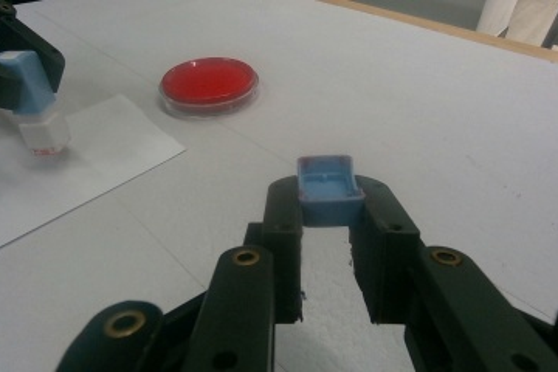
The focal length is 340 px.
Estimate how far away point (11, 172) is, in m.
0.212
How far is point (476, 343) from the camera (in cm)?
4.9
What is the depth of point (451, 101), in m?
0.280
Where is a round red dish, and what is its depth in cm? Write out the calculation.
Position in the image: (208, 86)
Edge pixels: (161, 85), (256, 85)
Apparent span = 256 − 161 = 95 px
Physical span ≈ 7.5 cm
Depth = focal length × physical span / apparent span = 340 × 7.5 / 95 = 26.8 cm
